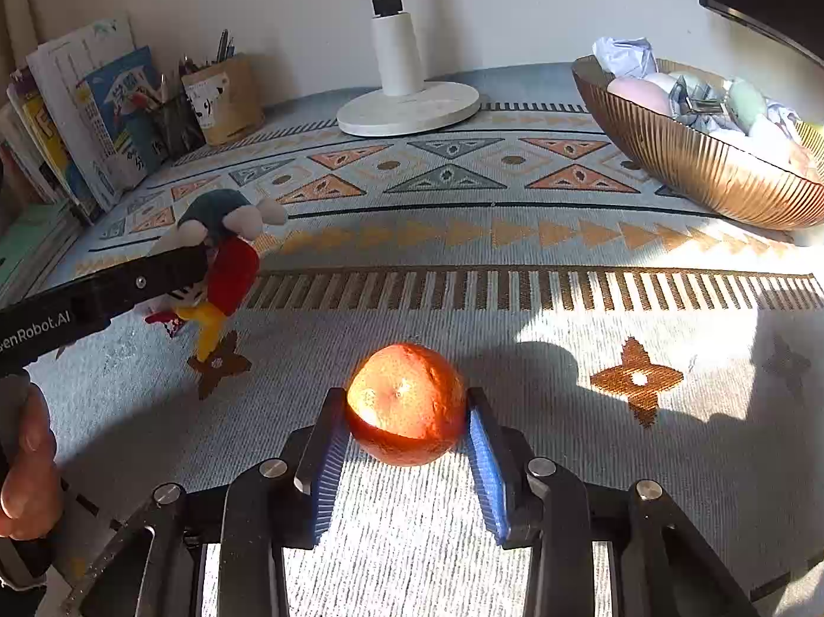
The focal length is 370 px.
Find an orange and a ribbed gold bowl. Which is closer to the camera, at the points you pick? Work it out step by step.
Orange: at (405, 412), depth ≈ 10.4 cm
Ribbed gold bowl: at (652, 135), depth ≈ 15.6 cm
Depths: 10.4 < 15.6
Closer: orange
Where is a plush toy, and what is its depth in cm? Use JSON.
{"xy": [221, 220], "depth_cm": 15.2}
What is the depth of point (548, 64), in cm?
36.8
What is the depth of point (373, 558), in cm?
10.2
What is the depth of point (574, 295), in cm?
16.2
